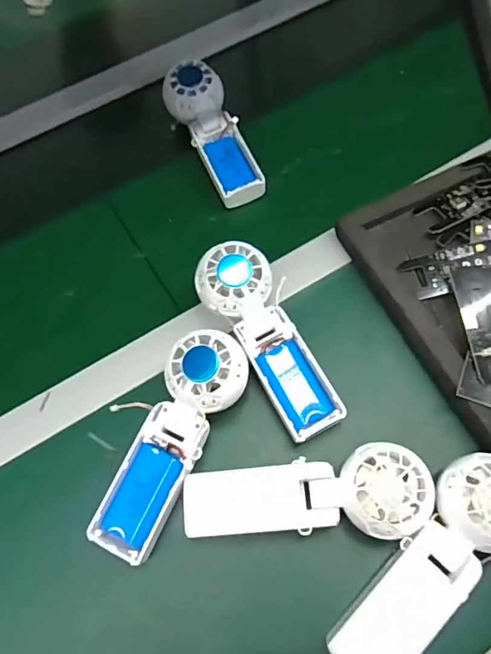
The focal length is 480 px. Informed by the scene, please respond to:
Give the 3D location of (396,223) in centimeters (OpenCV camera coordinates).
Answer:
(14.3, -9.8, 45.8)

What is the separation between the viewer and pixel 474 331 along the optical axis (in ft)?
1.267

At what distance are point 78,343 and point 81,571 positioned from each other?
203mm

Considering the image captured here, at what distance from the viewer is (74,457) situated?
0.392 meters

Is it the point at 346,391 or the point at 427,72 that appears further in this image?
the point at 427,72

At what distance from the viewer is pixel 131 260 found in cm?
48.3

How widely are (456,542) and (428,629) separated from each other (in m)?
0.057

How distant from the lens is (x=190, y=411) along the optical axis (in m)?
0.368

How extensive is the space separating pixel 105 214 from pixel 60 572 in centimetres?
32.6

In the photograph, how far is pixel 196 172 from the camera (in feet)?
1.691

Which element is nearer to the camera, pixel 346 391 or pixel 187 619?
pixel 187 619

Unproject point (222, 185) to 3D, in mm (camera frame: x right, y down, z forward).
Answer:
(-22, -140, 479)

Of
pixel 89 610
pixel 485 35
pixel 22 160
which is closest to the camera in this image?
pixel 485 35

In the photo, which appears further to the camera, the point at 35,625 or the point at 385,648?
the point at 35,625

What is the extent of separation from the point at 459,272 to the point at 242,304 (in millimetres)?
190

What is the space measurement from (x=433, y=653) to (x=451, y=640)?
0.051 feet

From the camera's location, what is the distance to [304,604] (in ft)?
1.146

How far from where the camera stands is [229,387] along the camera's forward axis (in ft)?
1.194

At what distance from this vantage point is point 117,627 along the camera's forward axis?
0.341m

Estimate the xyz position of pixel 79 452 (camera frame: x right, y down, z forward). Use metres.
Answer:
(-0.135, 0.102, 0.394)

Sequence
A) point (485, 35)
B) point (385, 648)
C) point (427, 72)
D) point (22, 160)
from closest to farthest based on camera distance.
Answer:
1. point (485, 35)
2. point (385, 648)
3. point (427, 72)
4. point (22, 160)

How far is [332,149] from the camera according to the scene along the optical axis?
519 mm

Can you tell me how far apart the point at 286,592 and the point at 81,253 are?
1.163 feet
